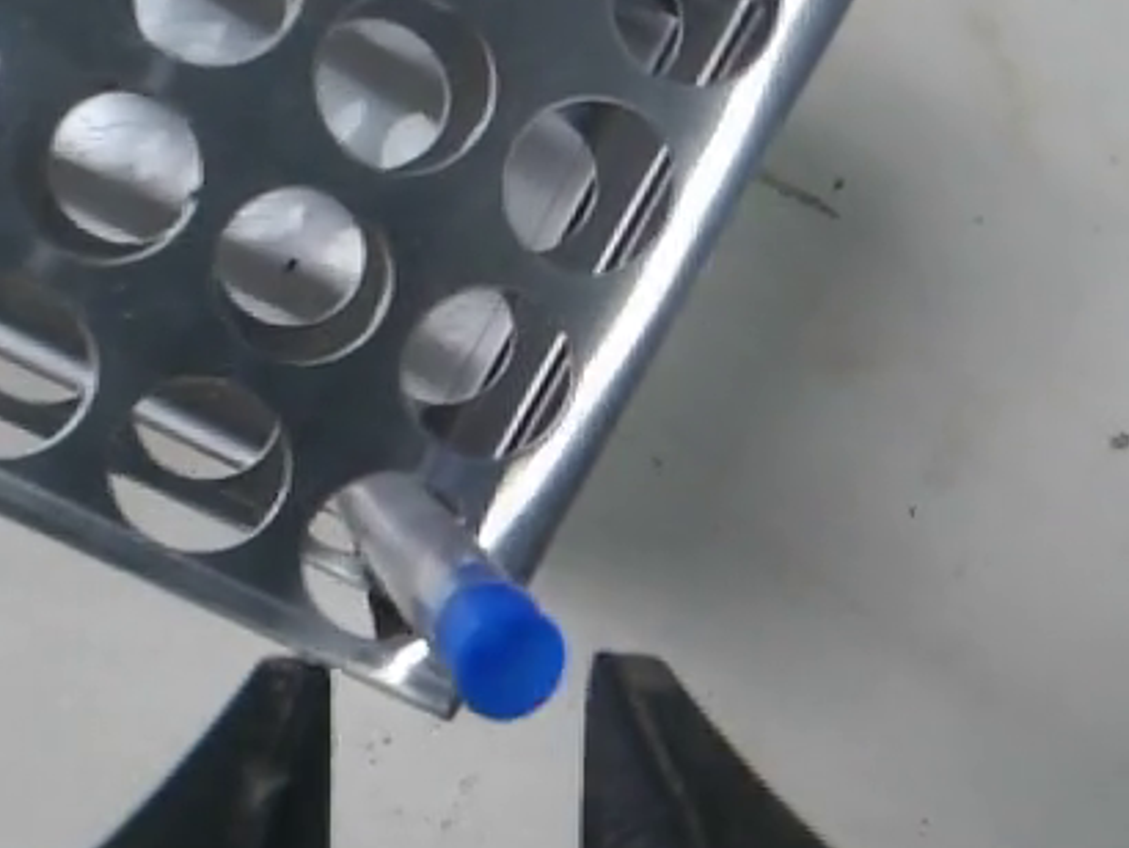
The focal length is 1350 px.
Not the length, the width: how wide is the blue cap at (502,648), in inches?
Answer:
0.5 in
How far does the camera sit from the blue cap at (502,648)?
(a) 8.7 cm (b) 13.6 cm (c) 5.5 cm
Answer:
b
